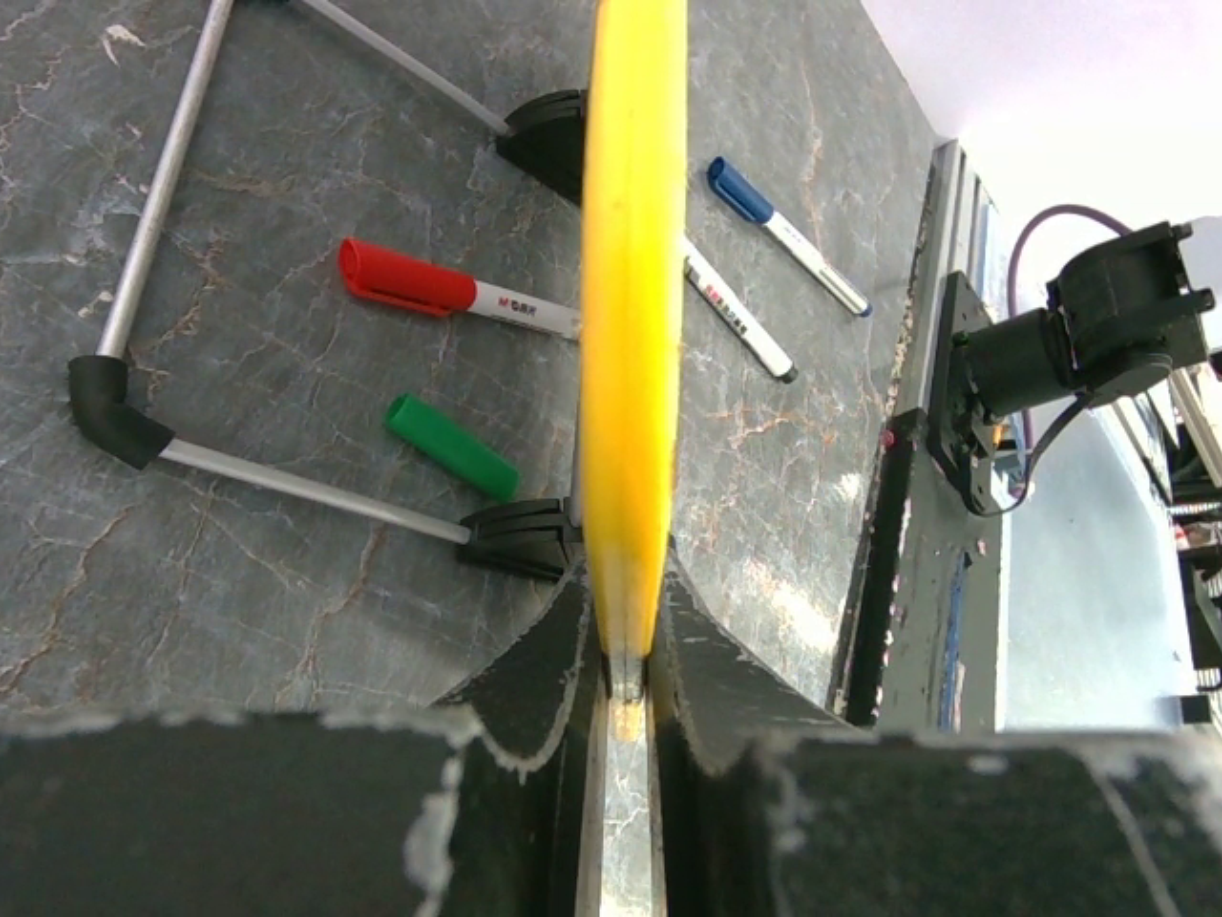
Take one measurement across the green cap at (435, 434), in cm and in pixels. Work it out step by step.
Physical size: about 4.4 cm
Endpoints: (392, 405), (514, 488)
Apparent size = sqrt((514 - 392)^2 + (488 - 405)^2) = 148 px
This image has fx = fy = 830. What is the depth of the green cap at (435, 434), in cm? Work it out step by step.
Depth = focal length * physical size / apparent size = 830 * 4.4 / 148 = 24.7 cm
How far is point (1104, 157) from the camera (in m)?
0.745
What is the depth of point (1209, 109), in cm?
68.8
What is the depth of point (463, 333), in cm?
25.9
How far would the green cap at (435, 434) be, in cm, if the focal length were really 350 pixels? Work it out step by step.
Depth = focal length * physical size / apparent size = 350 * 4.4 / 148 = 10.4 cm
